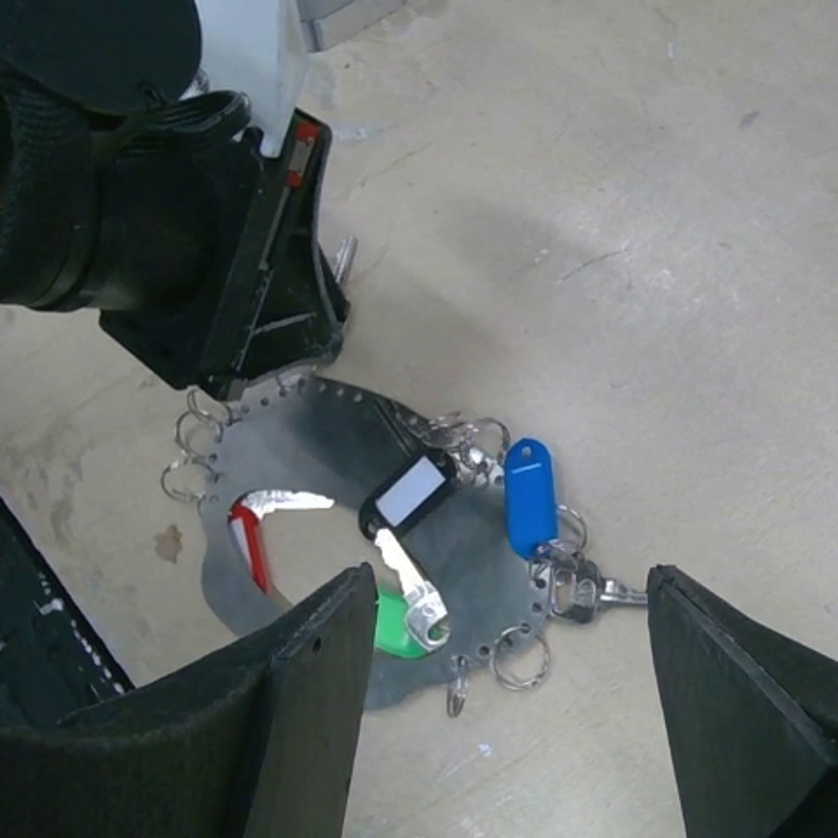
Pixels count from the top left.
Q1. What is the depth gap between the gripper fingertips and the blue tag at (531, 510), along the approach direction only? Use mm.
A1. 100

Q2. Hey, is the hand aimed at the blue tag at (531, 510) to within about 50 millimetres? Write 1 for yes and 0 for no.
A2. 0

